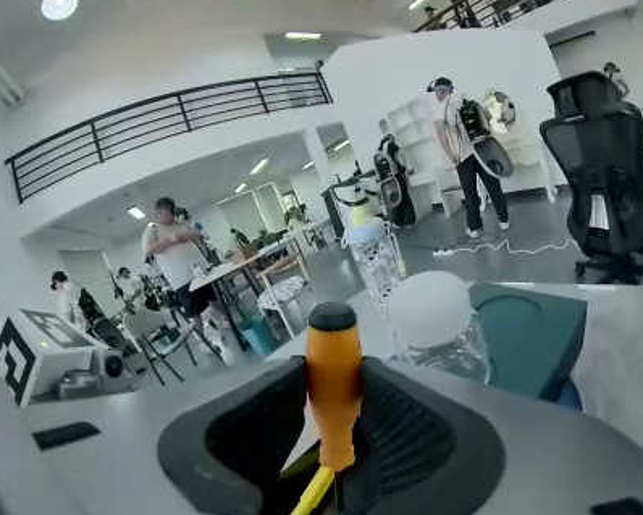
Of point (309, 393) and point (128, 87), which has the smaller depth? Reply in plain English. Looks like point (309, 393).
depth of the orange handle at (332, 388)
Reply in plain English. 0.3 ft or so.
Now determine: point (281, 73) or point (364, 217), which is farther from the camera? Reply in plain English. It would be point (281, 73).
Need depth of point (170, 113) from the camera. Reply in plain English. That's 11.4 ft.
I want the one farther from the camera, point (521, 129) or point (470, 265). Reply in plain English. Point (521, 129) is further away.
Compute the norm of the vector from the orange handle at (332, 388) to point (470, 265). Reply in plain English. I'd say 7.6 ft.
